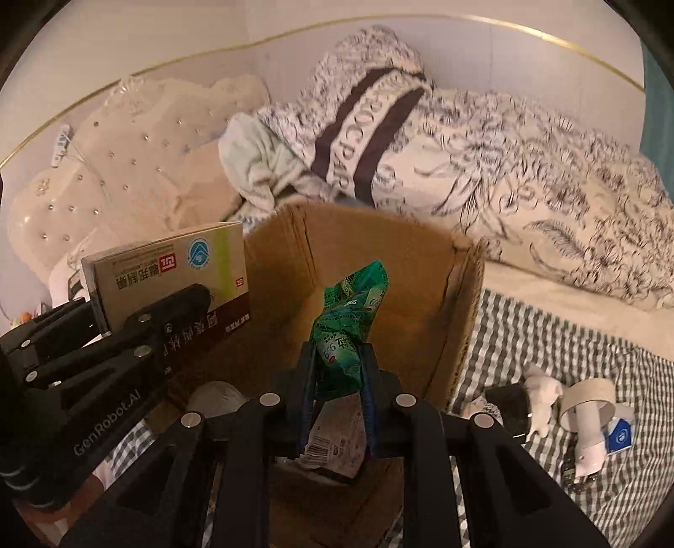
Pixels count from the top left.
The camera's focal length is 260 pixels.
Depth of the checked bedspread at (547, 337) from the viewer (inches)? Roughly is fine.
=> 11 inches
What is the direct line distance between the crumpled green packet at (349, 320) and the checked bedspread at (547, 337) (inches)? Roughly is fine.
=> 14 inches
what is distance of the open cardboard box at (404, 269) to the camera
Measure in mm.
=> 280 millimetres
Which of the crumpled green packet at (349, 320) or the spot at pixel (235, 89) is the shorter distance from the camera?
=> the crumpled green packet at (349, 320)
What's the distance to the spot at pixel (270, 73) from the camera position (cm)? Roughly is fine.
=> 114 centimetres
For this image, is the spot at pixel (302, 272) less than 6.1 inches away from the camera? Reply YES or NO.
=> NO
